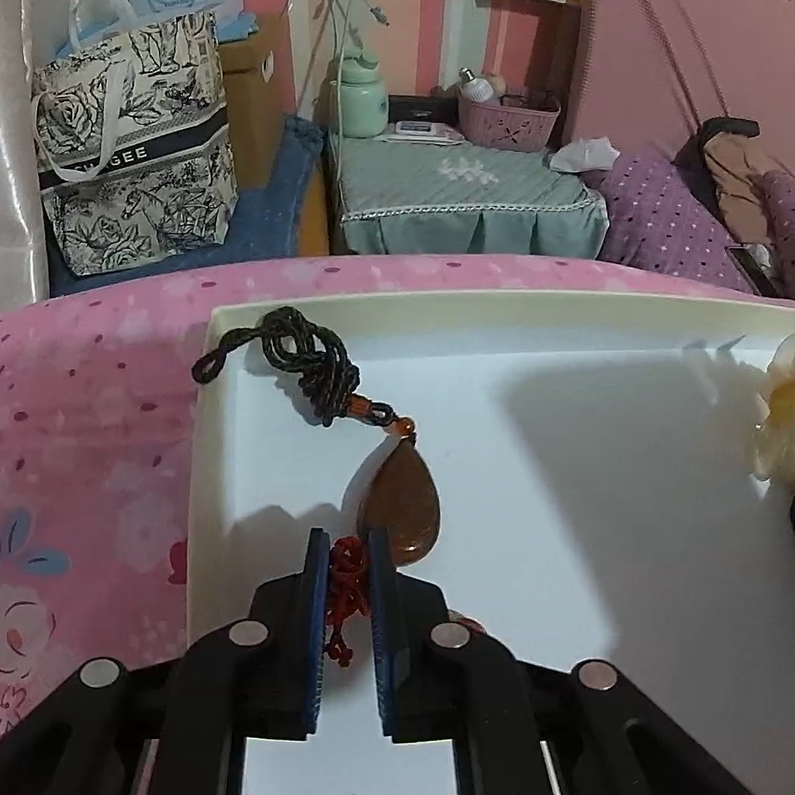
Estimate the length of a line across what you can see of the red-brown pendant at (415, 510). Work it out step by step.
True size: about 2.5 cm
Endpoints: (373, 480), (439, 528)
Apparent size = sqrt((439 - 373)^2 + (528 - 480)^2) = 82 px
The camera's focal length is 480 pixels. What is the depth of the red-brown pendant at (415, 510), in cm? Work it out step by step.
Distance = focal length * true size / apparent size = 480 * 2.5 / 82 = 14.6 cm
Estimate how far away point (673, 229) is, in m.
0.61
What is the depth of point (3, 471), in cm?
14.1
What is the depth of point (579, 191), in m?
0.71
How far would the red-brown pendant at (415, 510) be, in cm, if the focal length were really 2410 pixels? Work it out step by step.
Distance = focal length * true size / apparent size = 2410 * 2.5 / 82 = 73.5 cm
